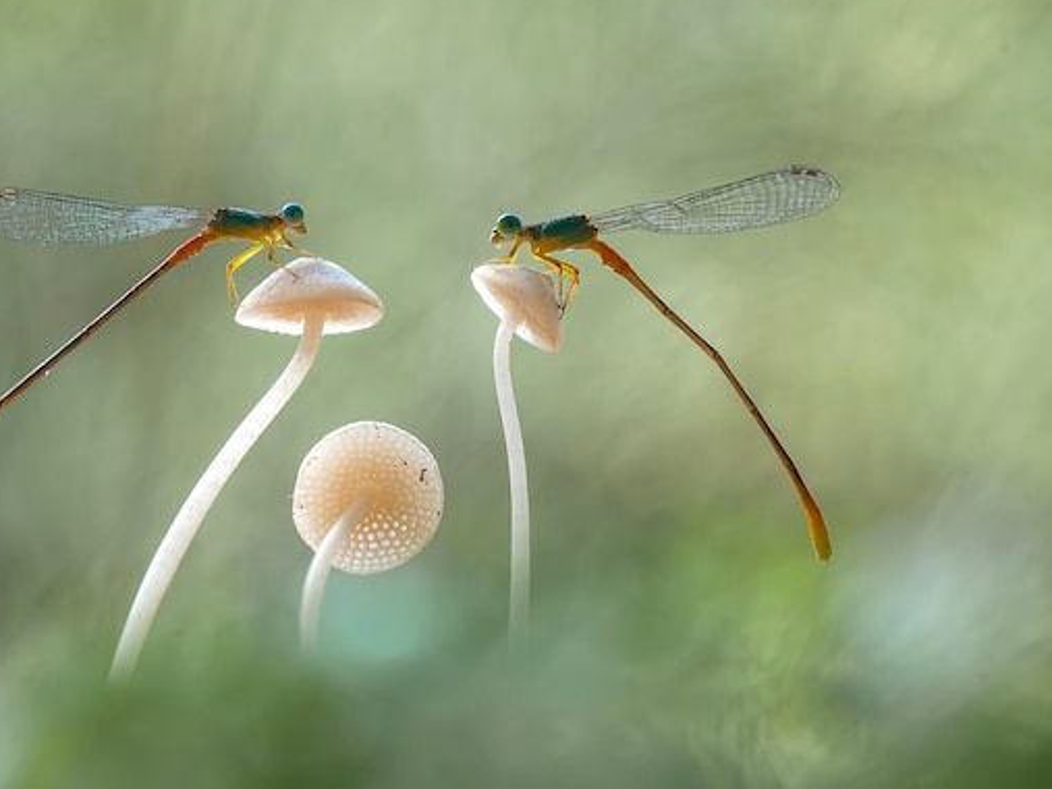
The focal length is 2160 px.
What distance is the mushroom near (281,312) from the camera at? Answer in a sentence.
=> From the viewpoint of this photo, the mushroom near (281,312) is 178 mm away.
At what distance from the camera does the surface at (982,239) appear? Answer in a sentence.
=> Along the camera's viewing axis, the surface at (982,239) is 263 mm out.
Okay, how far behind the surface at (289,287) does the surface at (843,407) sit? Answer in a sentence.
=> Relative to the surface at (289,287), the surface at (843,407) is further back by 81 mm.
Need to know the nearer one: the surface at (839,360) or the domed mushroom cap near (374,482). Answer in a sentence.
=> Of the surface at (839,360) and the domed mushroom cap near (374,482), nearest the camera position is the domed mushroom cap near (374,482).
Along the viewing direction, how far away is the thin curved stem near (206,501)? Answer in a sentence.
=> The thin curved stem near (206,501) is at a depth of 174 mm.
